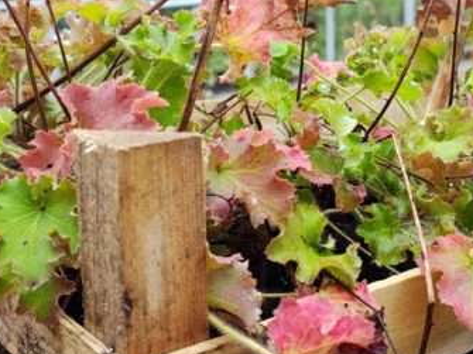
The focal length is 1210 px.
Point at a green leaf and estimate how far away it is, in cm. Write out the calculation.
Pixel: (27, 237)
Endpoints: (16, 177), (41, 319)
Size in the image = √((41 − 16)² + (319 − 177)²) = 144 px
Real size ≈ 7.6 cm
Depth = focal length × real size ÷ size in the image = 1210 × 7.6 ÷ 144 = 63.9 cm
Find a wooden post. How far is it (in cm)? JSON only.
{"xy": [143, 298], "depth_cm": 61.2}
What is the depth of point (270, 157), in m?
0.693
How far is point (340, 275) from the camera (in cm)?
69.7
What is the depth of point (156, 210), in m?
0.599
